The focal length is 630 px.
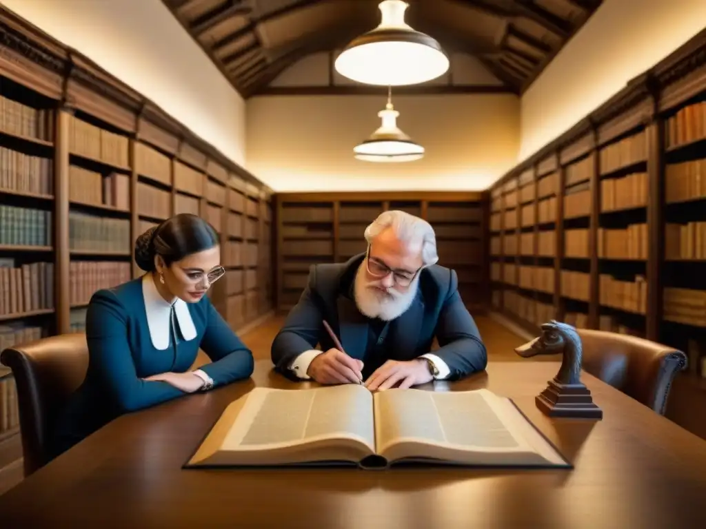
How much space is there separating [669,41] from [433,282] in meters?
3.77

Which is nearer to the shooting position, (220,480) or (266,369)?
(220,480)

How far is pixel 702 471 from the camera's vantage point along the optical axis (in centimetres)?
105

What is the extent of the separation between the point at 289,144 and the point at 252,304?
3.00 m

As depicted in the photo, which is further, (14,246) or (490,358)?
(490,358)

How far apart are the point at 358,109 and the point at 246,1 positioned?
3569mm

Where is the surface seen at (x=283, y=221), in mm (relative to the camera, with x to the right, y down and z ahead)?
(-1139, -701, 10312)

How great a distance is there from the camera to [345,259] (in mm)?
10375

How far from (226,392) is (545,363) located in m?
1.11

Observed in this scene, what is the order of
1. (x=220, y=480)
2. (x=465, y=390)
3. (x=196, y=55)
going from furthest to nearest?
1. (x=196, y=55)
2. (x=465, y=390)
3. (x=220, y=480)

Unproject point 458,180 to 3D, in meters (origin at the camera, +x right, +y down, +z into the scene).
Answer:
(1.71, -1.37, 10.30)

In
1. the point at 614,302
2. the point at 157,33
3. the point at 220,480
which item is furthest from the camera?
the point at 157,33

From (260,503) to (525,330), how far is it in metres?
7.18

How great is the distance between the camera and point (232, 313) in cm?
760

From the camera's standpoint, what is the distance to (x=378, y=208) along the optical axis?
1026 cm

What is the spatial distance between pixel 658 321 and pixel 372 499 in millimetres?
3778

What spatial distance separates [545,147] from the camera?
22.1 ft

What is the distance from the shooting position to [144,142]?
494cm

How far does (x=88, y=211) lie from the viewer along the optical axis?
425 centimetres

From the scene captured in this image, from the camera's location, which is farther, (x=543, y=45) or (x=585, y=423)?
(x=543, y=45)

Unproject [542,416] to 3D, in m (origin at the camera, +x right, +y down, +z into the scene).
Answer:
(0.42, 0.34, 1.42)

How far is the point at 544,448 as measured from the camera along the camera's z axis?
3.79 feet

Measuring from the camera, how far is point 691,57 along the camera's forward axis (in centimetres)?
364
